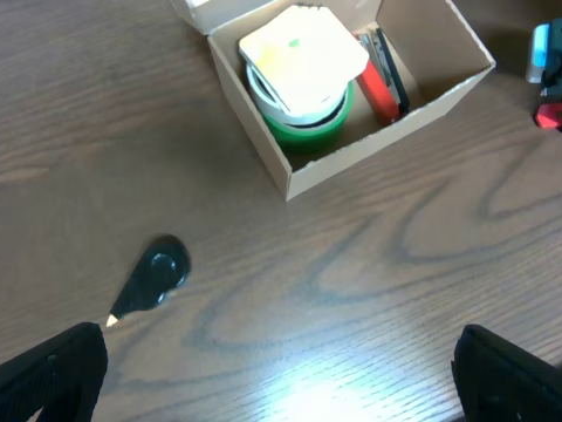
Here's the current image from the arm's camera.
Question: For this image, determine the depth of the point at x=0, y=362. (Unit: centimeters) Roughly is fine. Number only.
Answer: 35

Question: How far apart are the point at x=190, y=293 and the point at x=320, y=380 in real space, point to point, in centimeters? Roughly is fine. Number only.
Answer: 15

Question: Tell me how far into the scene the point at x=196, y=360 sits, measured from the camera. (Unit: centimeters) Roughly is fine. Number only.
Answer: 35

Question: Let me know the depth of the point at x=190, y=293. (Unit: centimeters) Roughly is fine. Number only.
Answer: 36

